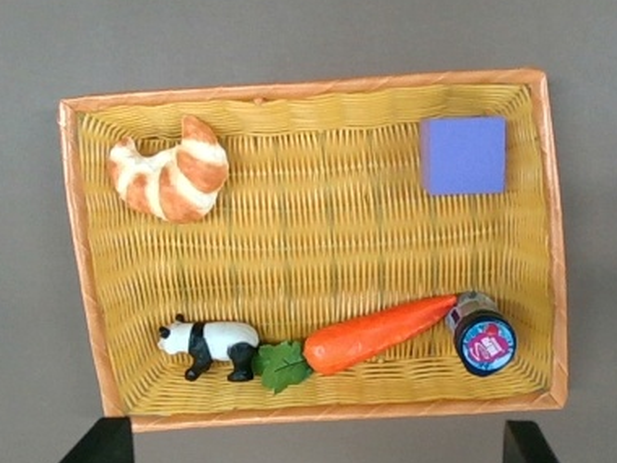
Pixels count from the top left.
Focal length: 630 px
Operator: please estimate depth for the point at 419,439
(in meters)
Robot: From the lens, the point at 419,439 is about 0.599 meters away.
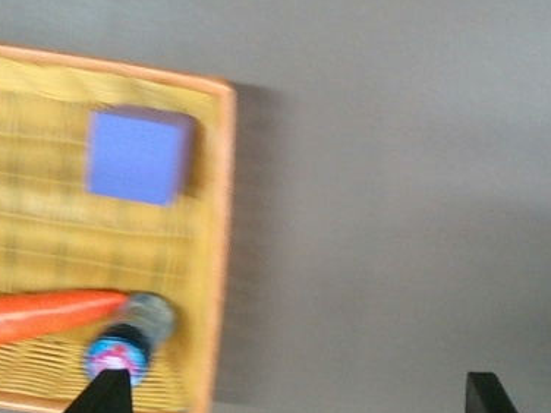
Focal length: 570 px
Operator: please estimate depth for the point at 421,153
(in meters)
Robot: From the lens, the point at 421,153 is about 0.470 meters away.
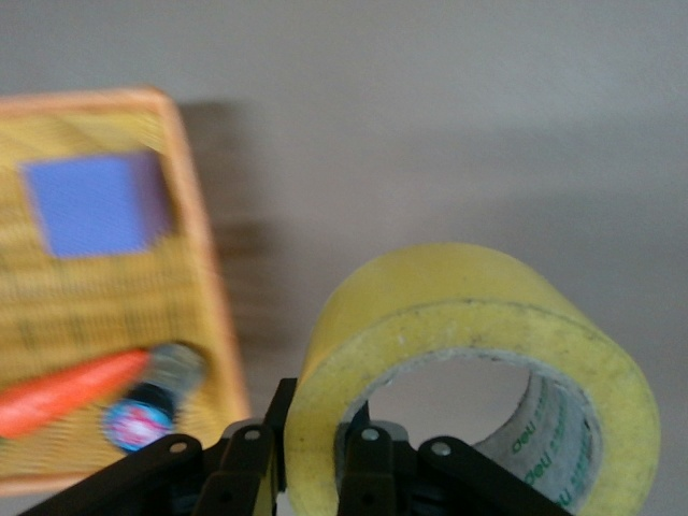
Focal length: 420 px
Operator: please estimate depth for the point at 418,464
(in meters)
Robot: From the lens, the point at 418,464 is about 0.111 meters away.
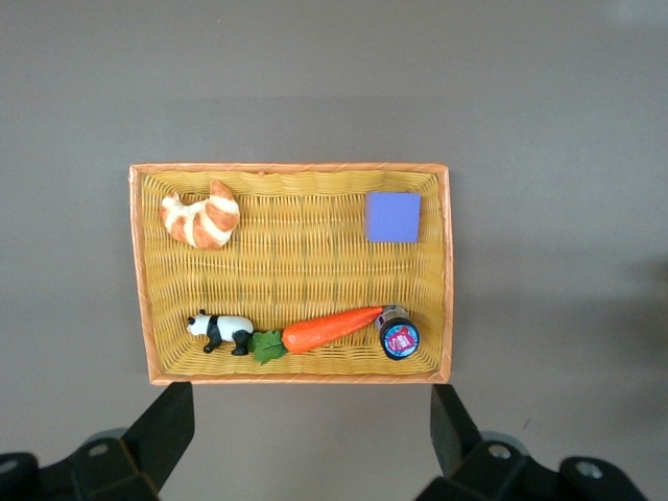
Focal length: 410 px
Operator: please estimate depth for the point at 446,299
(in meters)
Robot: From the lens, the point at 446,299 is about 0.512 meters away.
